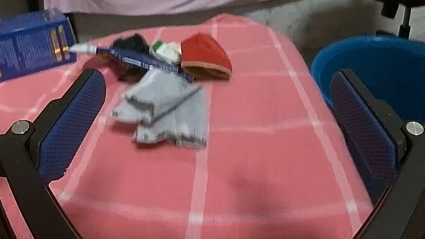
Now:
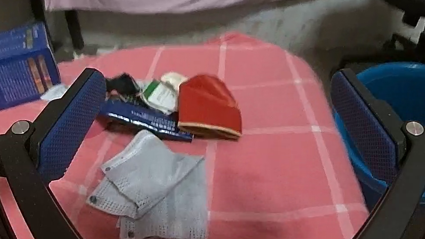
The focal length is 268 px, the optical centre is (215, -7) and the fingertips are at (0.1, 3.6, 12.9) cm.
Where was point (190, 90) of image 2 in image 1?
[189, 44]
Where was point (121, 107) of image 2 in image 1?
[134, 56]
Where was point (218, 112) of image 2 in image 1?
[213, 58]
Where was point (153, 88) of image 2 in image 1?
[159, 45]
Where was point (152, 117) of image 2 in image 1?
[159, 64]
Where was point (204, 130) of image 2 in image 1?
[201, 71]
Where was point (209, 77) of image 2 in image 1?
[205, 36]
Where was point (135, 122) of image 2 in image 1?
[145, 65]
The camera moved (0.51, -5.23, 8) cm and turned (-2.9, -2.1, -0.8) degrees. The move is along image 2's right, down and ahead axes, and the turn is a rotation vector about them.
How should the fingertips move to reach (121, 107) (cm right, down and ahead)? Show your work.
Same point in image 1: (134, 56)
Lens distortion: too large to triangulate
Estimated depth: about 23.1 cm
Right of the camera: about -9.1 cm
Down from the camera: about 11.1 cm
Offset = (right, down, depth) - fingertips = (-9.1, 11.1, 23.1) - (0.1, 3.6, 12.9) = (-9.2, 7.5, 10.2) cm
If I closed now, would that point be between the fingertips? no
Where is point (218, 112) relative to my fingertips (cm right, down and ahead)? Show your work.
Same point in image 1: (213, 58)
Lens distortion: too large to triangulate
Estimated depth: about 24.5 cm
Right of the camera: about 0.3 cm
Down from the camera: about 11.7 cm
Offset = (right, down, depth) - fingertips = (0.3, 11.7, 24.5) - (0.1, 3.6, 12.9) = (0.2, 8.1, 11.6) cm
If I closed now, would that point be between the fingertips? no
